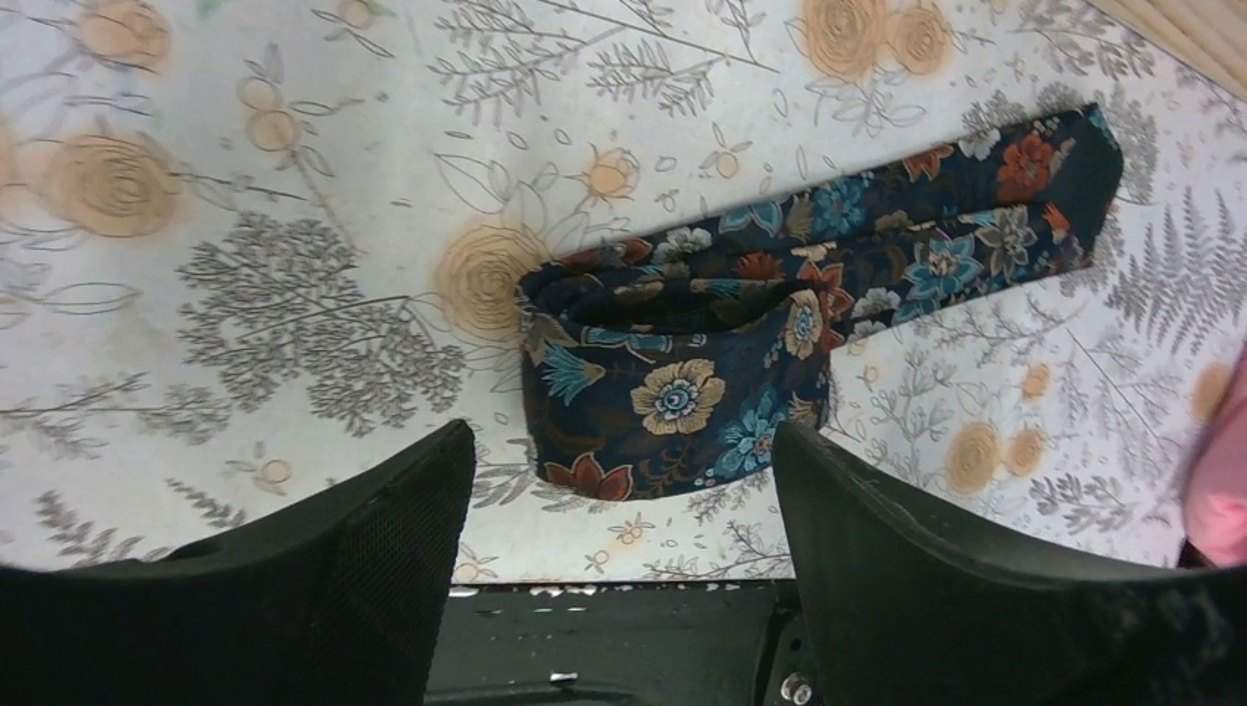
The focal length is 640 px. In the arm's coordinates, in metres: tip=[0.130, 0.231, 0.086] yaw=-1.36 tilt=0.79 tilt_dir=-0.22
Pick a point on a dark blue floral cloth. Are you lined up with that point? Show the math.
Dark blue floral cloth: pixel (643, 419)
Where the gripper would land if it went straight down: (585, 409)
Error right in the picture: about 0.015 m
Error up in the picture: about -0.003 m
Picture right, in the arm's axes = (cos(yaw), sin(yaw)) = (cos(-1.36), sin(-1.36)) = (0.209, -0.978)
Picture up, in the arm's axes = (-sin(yaw), cos(yaw)) = (0.978, 0.209)
Move = error right * picture right + error up * picture up = 0.015 * (0.209, -0.978) + (-0.003) * (0.978, 0.209) = (0.000, -0.015) m
Target = tip + move = (0.130, 0.231) + (0.000, -0.015) = (0.130, 0.216) m
Distance to move = sqrt(0.000^2 + (-0.015)^2) = 0.015 m
Lined up (within 0.02 m)? 0.015 < 0.02, so yes
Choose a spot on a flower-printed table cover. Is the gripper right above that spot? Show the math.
Flower-printed table cover: pixel (300, 172)
Where the gripper would land if it went straight down: (585, 409)
Error right in the picture: about -0.070 m
Error up in the picture: about 0.066 m
Picture right, in the arm's axes = (cos(yaw), sin(yaw)) = (cos(-1.36), sin(-1.36)) = (0.209, -0.978)
Picture up, in the arm's axes = (-sin(yaw), cos(yaw)) = (0.978, 0.209)
Move = error right * picture right + error up * picture up = -0.070 * (0.209, -0.978) + 0.066 * (0.978, 0.209) = (0.050, 0.082) m
Target = tip + move = (0.130, 0.231) + (0.050, 0.082) = (0.180, 0.313) m
Distance to move = sqrt(0.050^2 + 0.082^2) = 0.096 m
Lined up (within 0.02 m)? 0.096 >= 0.02, so no
